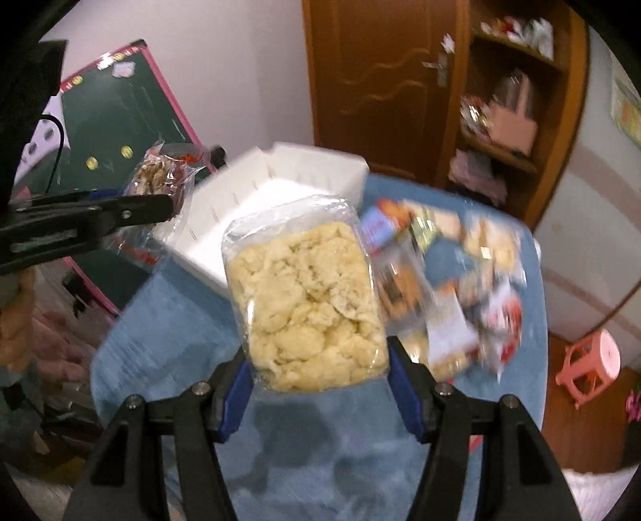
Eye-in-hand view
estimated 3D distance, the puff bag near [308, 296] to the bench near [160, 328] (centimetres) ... 32.7
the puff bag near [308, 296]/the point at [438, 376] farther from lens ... point at [438, 376]
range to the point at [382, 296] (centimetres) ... 27.8
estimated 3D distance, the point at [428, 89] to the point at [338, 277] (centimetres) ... 141.5
